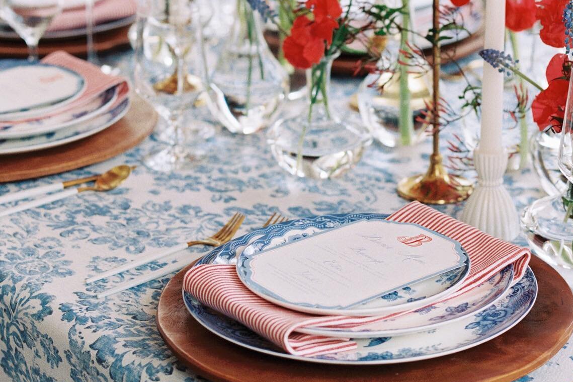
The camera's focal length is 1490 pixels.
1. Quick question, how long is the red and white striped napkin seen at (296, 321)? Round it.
26 cm
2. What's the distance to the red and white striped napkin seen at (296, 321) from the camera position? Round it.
111 cm
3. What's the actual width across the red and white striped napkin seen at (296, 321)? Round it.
11 cm
